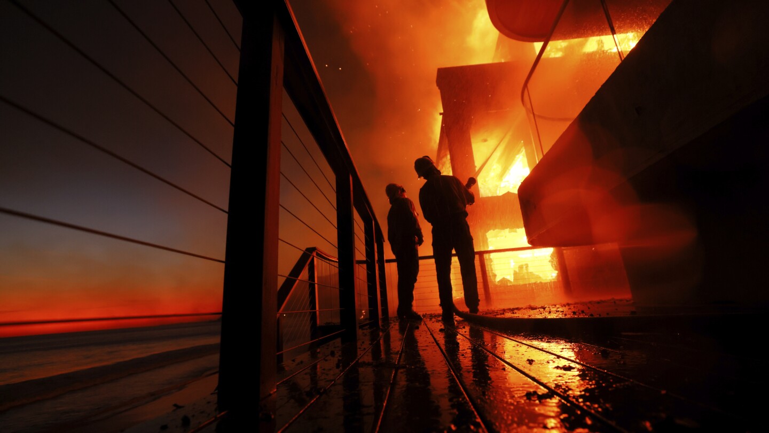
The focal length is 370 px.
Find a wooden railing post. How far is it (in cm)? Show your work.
Location: (347, 256)
Edge pixels: (342, 172), (350, 340)
Apparent size = √((350 - 342)² + (340 - 172)²) = 168 px
Actual size ≈ 117.3 cm
Depth = focal length × actual size / apparent size = 370 × 117.3 / 168 = 258.3 cm
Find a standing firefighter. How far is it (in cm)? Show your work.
Location: (449, 232)
Edge pixels: (428, 156), (471, 312)
Apparent size = √((471 - 428)² + (312 - 156)²) = 162 px
Actual size ≈ 158.3 cm
Depth = focal length × actual size / apparent size = 370 × 158.3 / 162 = 361.5 cm
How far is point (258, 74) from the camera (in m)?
1.393
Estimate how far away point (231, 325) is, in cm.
122.1
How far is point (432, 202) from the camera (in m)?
3.739
